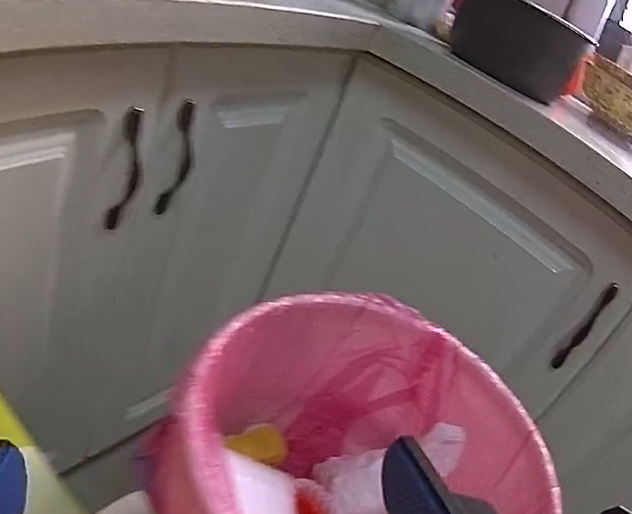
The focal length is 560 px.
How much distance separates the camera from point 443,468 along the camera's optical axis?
36.9 cm

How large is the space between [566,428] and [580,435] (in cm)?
2.1

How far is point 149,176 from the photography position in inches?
20.78

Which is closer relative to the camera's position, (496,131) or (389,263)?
(496,131)

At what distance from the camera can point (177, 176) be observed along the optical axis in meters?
0.564

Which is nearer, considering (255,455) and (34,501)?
(34,501)

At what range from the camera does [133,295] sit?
0.629m

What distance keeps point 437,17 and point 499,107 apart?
23.9 centimetres

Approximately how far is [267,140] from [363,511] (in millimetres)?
439

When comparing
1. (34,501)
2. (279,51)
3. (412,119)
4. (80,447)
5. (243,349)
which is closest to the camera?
(34,501)

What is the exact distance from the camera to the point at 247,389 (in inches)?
14.72

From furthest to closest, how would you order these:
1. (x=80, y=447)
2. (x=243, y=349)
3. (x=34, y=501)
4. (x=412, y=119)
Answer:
(x=80, y=447), (x=412, y=119), (x=243, y=349), (x=34, y=501)

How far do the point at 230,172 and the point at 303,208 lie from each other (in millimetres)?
190

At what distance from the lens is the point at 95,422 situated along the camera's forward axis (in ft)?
2.398

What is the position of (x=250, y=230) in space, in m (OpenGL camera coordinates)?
(-0.089, 0.036, -0.762)

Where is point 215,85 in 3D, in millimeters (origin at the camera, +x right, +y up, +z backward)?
(-93, 169, -528)

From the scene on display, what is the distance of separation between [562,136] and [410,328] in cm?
31.5

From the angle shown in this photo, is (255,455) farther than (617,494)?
No

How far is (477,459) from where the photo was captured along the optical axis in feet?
1.213

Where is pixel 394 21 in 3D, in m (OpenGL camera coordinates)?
(0.118, 0.322, -0.724)

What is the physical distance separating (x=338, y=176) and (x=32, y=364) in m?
0.459

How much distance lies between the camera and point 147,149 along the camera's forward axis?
0.503 m

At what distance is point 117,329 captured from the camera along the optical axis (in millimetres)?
641
